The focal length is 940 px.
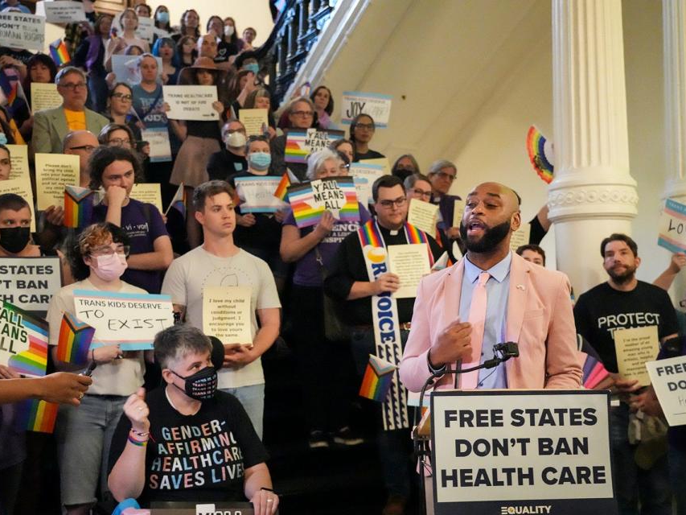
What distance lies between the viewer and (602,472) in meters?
2.93

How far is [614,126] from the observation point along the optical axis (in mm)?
6394

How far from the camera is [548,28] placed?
34.9 feet

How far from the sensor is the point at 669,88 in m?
7.22

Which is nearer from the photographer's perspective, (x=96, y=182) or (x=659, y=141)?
(x=96, y=182)

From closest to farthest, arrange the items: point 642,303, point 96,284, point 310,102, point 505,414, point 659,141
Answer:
point 505,414 → point 96,284 → point 642,303 → point 310,102 → point 659,141

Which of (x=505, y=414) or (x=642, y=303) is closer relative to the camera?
(x=505, y=414)

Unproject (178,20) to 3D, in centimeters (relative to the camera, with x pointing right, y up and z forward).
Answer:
(-271, 389, 1543)

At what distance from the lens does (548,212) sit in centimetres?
654

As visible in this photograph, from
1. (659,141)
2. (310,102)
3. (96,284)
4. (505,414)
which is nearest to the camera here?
(505,414)

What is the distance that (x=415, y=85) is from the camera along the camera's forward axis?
1087 cm

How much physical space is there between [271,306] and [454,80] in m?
6.38

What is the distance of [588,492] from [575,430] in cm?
19

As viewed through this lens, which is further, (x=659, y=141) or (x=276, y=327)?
(x=659, y=141)

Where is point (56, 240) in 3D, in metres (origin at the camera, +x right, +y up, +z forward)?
(-1.76, 0.11, 5.77)

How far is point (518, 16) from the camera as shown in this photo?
10.5 meters

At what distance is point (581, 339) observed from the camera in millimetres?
5332

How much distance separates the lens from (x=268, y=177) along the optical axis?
22.6ft

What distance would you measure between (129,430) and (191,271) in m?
1.54

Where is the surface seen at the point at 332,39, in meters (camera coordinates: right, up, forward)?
(-0.12, 2.41, 10.39)

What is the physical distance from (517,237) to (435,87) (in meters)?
4.69

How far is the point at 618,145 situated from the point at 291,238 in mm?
2296

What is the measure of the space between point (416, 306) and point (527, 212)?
7.34 metres
